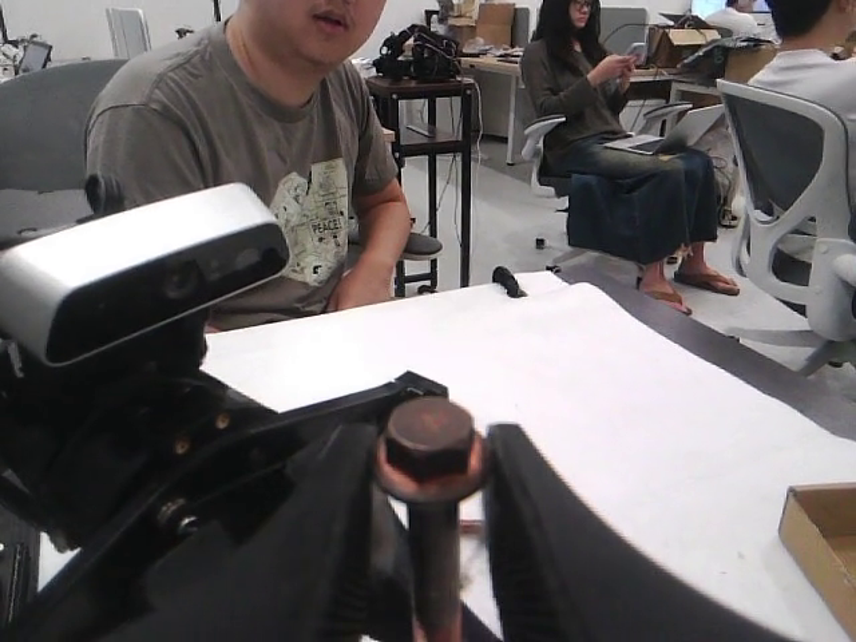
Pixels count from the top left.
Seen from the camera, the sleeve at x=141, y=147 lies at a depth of 26 inches.
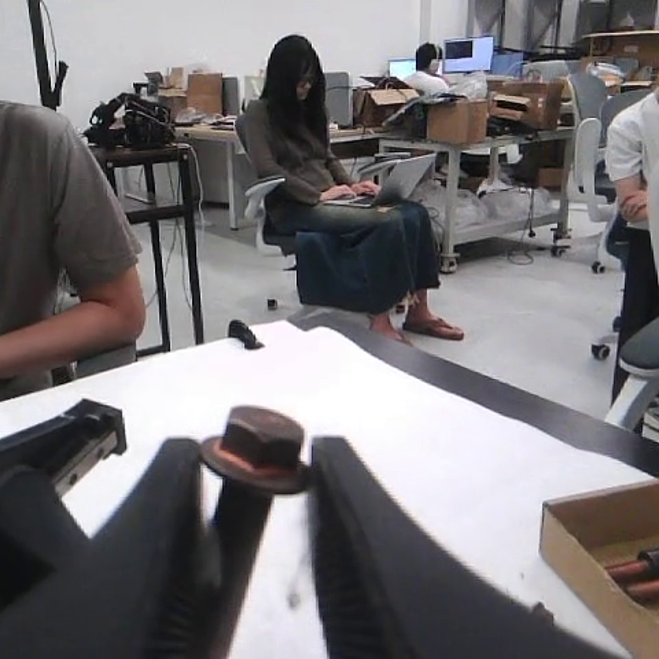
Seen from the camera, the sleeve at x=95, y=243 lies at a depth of 30 inches.
